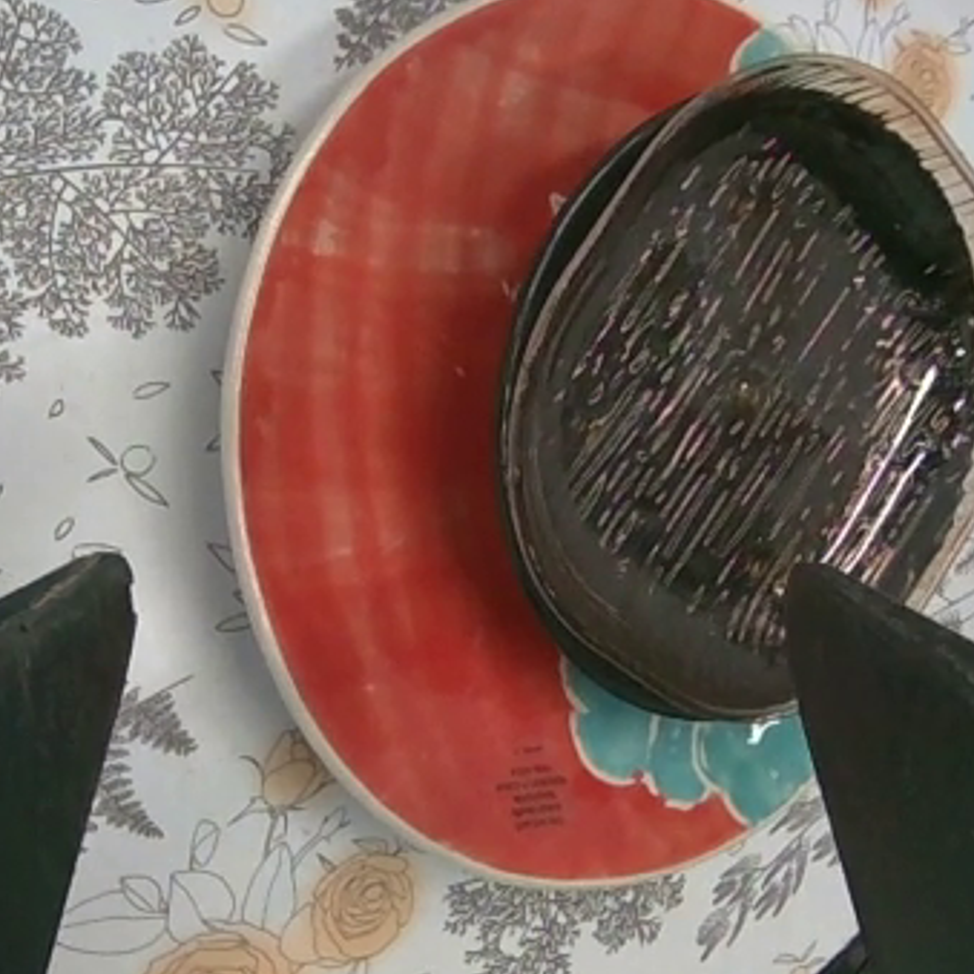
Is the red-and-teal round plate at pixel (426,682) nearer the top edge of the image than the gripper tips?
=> no
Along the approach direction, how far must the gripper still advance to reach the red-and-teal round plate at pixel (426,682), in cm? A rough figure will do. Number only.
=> 4
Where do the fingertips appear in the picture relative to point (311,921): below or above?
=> above
